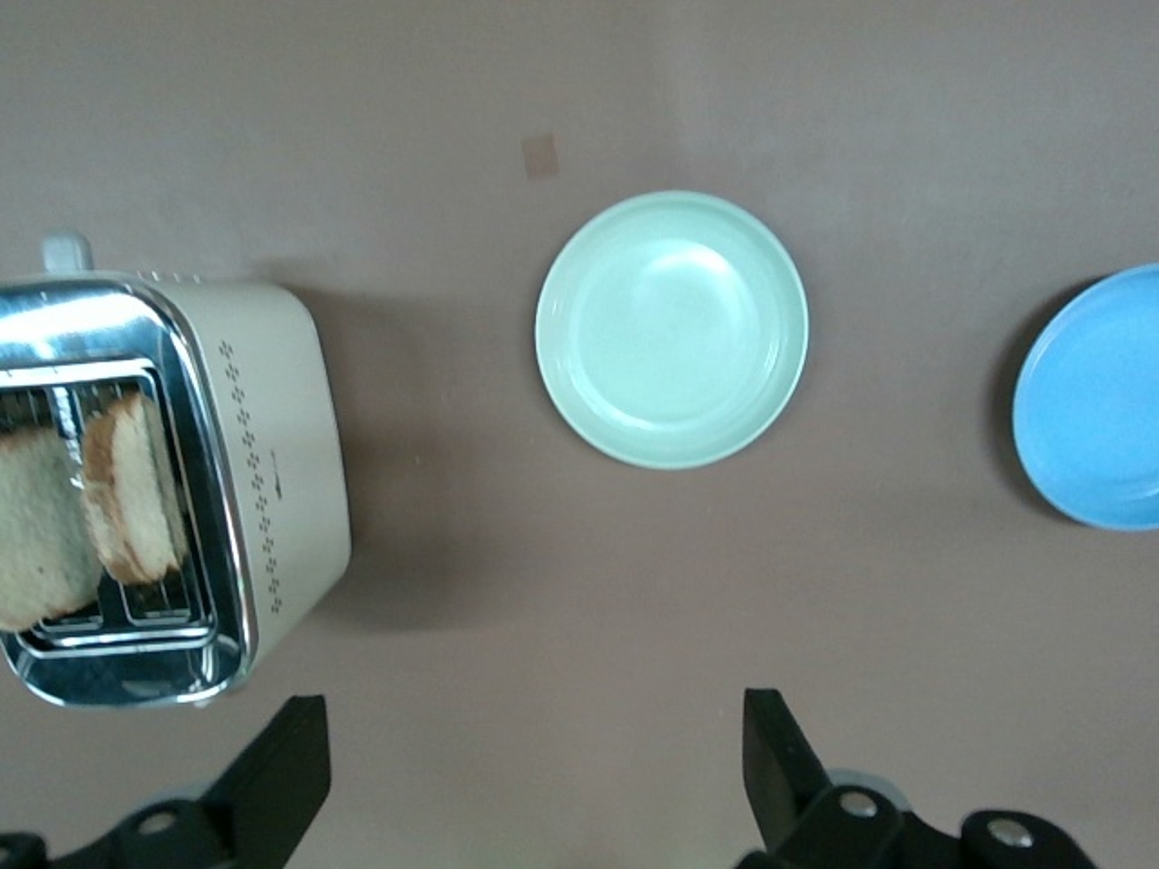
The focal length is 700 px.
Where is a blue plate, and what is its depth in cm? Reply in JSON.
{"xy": [1094, 401], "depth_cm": 53.0}
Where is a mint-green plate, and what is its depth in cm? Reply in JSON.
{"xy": [670, 330], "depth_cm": 53.0}
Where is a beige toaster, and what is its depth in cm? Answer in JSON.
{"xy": [272, 455], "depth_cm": 43.7}
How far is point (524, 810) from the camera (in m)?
0.627
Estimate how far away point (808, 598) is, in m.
0.578
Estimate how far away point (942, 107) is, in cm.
50.0
